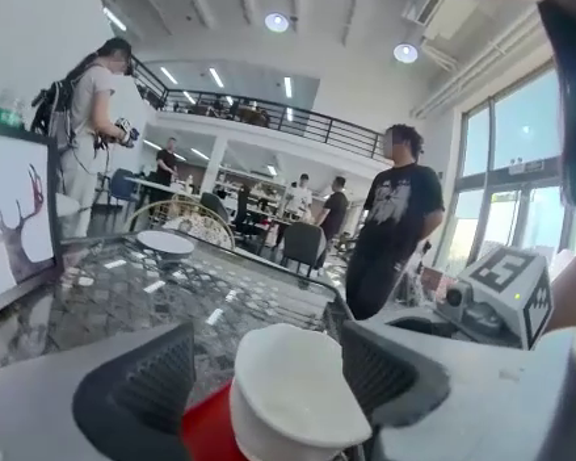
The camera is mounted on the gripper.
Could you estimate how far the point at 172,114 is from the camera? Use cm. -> 422.1 centimetres.
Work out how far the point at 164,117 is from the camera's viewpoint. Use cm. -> 423.6 centimetres.
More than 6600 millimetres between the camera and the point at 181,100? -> No.
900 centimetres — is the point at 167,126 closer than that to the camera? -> Yes.
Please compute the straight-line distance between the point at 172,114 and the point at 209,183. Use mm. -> 2166 millimetres.
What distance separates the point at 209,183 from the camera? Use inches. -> 180.2 inches.
